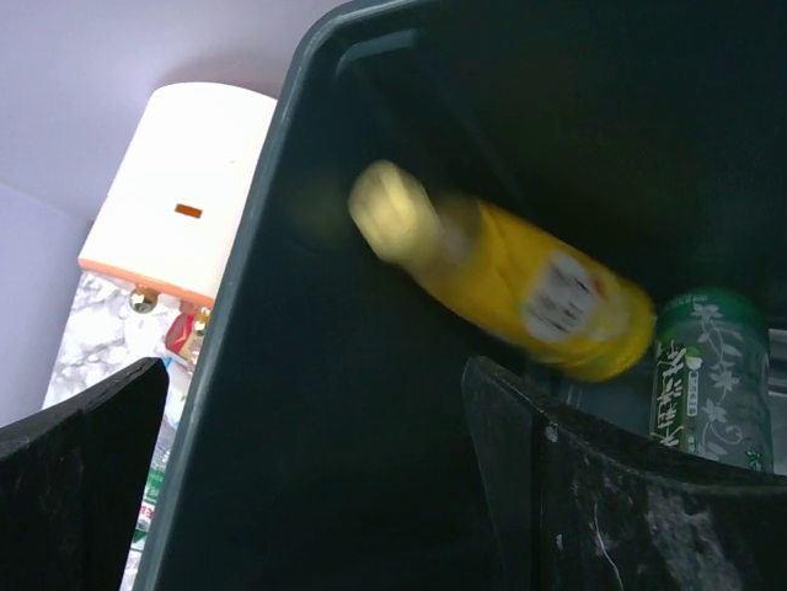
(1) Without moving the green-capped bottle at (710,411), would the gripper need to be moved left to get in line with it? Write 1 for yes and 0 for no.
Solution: 0
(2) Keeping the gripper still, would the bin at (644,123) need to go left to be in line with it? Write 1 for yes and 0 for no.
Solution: 1
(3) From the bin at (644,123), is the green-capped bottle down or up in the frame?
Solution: Down.
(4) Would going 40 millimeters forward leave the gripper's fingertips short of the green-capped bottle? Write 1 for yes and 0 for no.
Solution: 1
